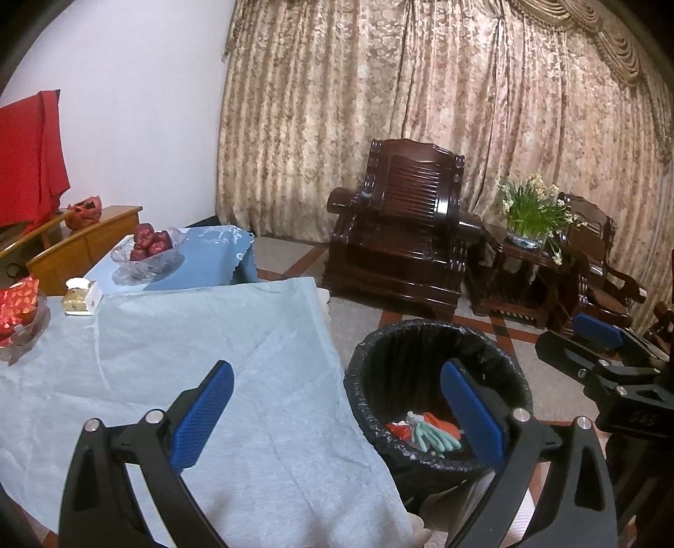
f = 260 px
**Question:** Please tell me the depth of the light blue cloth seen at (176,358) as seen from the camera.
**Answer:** 0.390 m

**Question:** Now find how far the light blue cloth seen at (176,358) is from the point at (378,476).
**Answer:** 0.383 m

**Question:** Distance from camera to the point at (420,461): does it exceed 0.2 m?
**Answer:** yes

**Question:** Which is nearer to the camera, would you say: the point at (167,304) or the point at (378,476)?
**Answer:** the point at (378,476)

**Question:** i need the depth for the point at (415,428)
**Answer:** 0.477 m

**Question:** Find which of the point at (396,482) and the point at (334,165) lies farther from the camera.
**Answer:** the point at (334,165)

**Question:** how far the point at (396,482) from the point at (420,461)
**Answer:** 0.063 m

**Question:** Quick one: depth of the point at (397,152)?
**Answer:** 1.666 m

